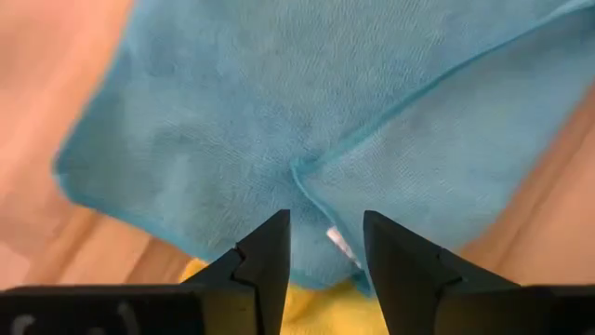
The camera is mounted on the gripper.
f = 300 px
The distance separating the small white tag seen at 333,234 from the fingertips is five centimetres.
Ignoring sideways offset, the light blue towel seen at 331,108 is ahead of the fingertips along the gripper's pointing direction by six centimetres.
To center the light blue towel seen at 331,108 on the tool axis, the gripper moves one centimetre to the right and three centimetres up.
